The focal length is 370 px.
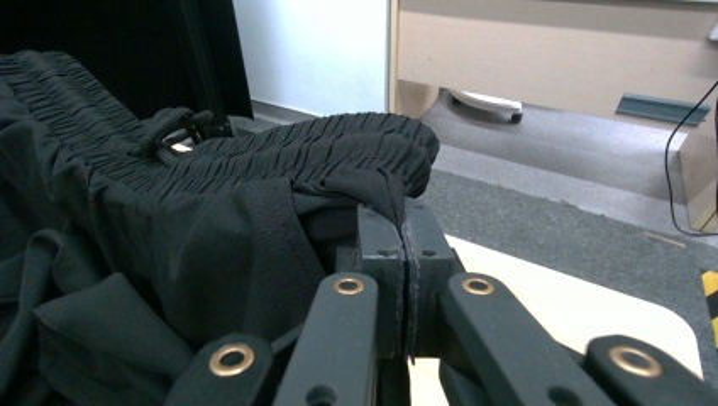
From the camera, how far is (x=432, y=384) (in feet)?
0.967

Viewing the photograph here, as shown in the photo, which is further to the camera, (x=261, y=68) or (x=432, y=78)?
(x=261, y=68)

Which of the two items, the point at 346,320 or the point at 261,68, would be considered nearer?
the point at 346,320

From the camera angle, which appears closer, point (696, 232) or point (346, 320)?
point (346, 320)

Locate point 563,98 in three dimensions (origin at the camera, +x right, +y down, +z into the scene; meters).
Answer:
(0.684, -0.347, 1.224)

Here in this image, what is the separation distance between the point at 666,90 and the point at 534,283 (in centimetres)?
109.1

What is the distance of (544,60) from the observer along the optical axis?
46.65 inches

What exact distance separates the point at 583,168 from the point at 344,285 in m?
1.681

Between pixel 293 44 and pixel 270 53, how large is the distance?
161 millimetres

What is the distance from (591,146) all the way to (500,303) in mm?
1846

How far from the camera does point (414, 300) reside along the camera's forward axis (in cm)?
8.1

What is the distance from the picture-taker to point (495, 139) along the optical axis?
1.674m

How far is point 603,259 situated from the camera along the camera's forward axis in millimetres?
1126

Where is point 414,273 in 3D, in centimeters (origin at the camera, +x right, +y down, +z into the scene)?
(1.2, 1.5, 8.0)

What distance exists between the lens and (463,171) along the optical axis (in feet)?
4.909

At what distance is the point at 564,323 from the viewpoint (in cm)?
33.3

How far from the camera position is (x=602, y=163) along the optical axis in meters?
1.497

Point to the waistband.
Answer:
(339, 139)
